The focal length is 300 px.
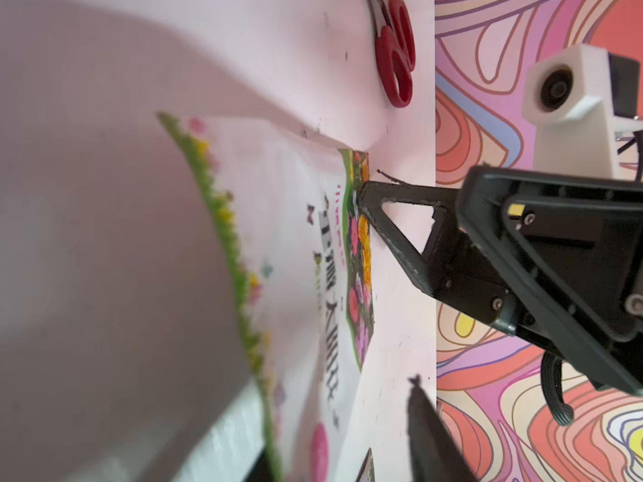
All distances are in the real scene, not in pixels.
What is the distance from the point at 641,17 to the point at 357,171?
42.8 centimetres

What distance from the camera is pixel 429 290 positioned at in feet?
0.643

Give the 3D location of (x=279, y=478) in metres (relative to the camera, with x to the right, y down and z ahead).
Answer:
(-0.008, 0.045, 0.064)

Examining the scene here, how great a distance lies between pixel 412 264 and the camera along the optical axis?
0.191 meters

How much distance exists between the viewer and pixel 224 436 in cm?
9.7

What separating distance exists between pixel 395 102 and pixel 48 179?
0.644ft

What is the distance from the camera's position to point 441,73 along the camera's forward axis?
42.3 cm

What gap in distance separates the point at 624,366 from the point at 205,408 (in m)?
0.135

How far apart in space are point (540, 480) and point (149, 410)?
79.3 centimetres

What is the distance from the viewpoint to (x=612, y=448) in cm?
47.0

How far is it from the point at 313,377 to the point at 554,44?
470 millimetres

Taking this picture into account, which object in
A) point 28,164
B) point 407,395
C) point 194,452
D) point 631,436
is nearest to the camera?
point 28,164

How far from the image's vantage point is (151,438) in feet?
0.254

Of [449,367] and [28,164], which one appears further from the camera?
[449,367]

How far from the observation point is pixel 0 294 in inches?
2.08

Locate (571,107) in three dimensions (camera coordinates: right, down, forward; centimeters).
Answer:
(12.8, -6.4, 14.0)

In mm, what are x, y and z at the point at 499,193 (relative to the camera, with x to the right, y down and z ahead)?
(60, -15, 95)

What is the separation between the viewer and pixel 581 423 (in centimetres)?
48.1

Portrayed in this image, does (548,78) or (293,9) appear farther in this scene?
(548,78)

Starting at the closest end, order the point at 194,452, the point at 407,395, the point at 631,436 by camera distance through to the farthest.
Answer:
the point at 194,452 < the point at 407,395 < the point at 631,436

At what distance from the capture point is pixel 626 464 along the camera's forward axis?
0.468m

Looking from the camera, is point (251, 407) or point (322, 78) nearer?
point (251, 407)

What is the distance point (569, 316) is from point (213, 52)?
0.437 ft
